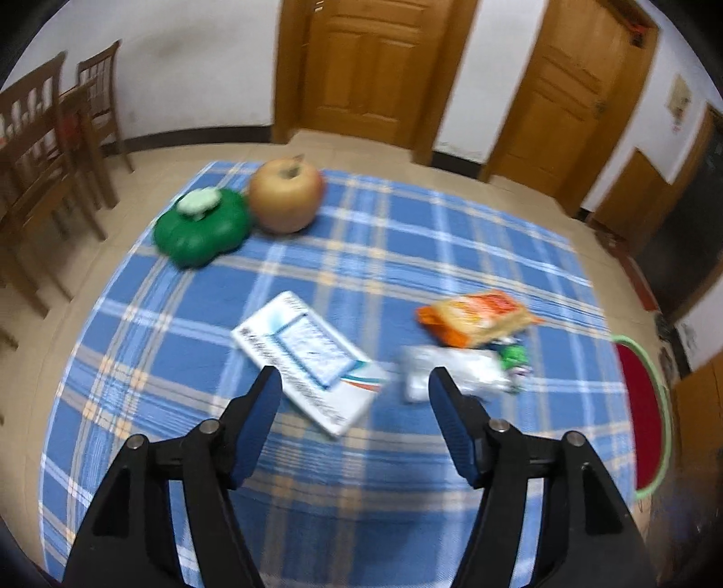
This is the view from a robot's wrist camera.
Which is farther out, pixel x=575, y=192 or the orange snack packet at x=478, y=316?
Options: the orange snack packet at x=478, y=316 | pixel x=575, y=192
pixel x=575, y=192
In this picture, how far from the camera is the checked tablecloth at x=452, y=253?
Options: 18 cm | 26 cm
26 cm
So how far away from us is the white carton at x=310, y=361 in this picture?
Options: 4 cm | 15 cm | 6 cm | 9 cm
15 cm
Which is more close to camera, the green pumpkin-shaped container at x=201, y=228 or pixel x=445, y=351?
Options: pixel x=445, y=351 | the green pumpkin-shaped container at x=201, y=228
pixel x=445, y=351
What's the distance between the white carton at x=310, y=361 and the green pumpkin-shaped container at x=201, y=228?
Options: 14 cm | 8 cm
14 cm
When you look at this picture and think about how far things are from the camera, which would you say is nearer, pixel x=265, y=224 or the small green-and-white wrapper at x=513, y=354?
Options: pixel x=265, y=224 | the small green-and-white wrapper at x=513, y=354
the small green-and-white wrapper at x=513, y=354
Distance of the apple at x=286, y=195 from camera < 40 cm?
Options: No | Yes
Yes
